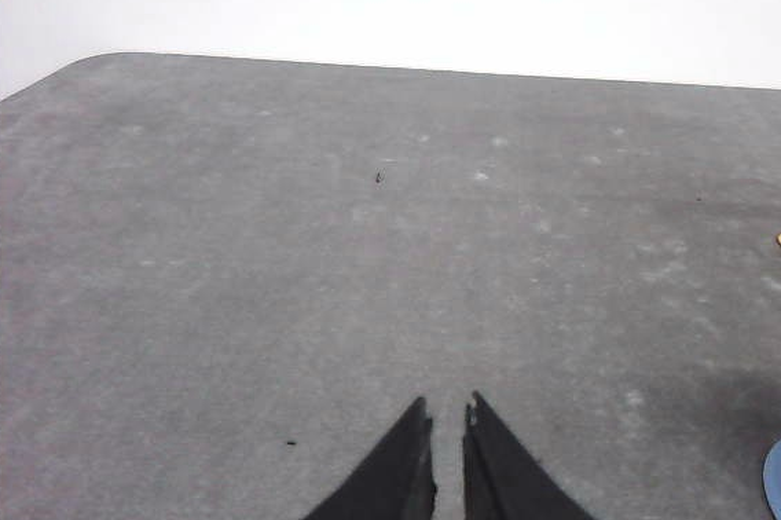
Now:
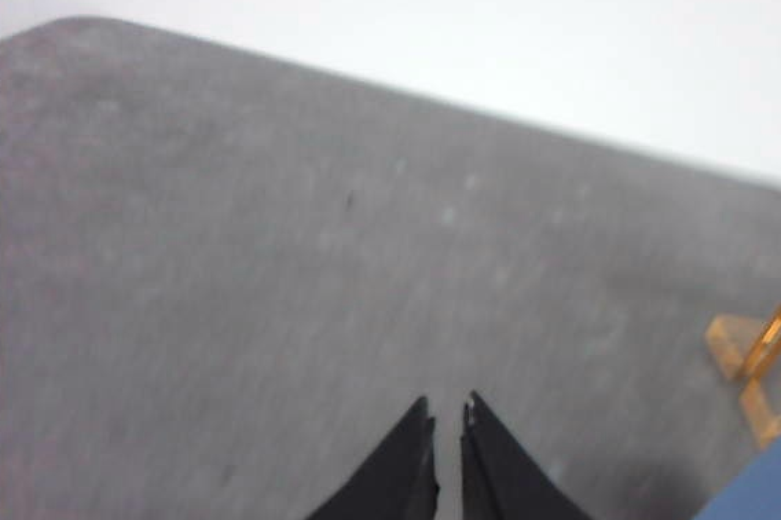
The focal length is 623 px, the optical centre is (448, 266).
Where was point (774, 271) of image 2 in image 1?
out of view
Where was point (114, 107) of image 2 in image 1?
[138, 131]
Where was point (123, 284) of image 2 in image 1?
[164, 285]
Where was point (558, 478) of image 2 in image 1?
[637, 410]
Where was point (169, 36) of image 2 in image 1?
[183, 60]
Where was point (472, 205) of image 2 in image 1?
[503, 163]
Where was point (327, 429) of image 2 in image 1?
[386, 391]
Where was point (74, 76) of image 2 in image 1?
[97, 109]
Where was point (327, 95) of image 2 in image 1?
[343, 87]
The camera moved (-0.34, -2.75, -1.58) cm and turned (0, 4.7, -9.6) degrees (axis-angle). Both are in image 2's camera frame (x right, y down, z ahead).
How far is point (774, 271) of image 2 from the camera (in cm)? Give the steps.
In image 1: out of view, so can't triangulate
Depth ≈ 55.5 cm
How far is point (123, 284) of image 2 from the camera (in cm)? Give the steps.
In image 1: (164, 285)
Lens distortion: small
With the camera's turn undone = (164, 285) rotated by (0, -4.7, 9.6) degrees = (101, 232)
Disparity in y = 232 − 284 = -52 px
Pixels from centre = 232 − 266 = -34 px
Depth = (focal length × move down − pixels from centre × move ahead) ÷ disparity = (623 × (-2.75) − (-34) × (-1.58)) ÷ (-52) = (-1713.25 − 53.72) ÷ (-52) = -1766.97 ÷ (-52) = 34.0 cm
